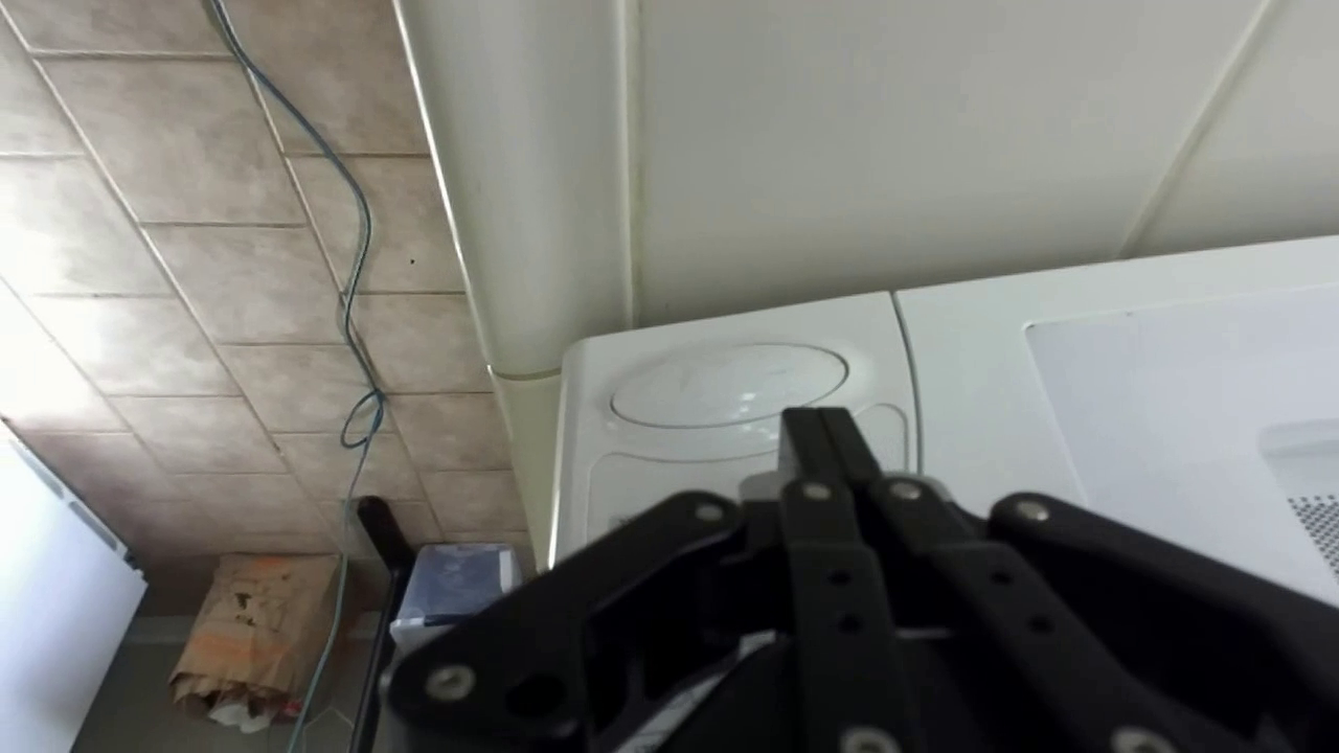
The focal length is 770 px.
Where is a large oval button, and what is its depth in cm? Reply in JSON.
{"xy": [721, 386], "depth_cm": 20.6}
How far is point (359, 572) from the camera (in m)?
2.289
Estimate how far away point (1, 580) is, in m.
1.738
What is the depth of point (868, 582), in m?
0.097
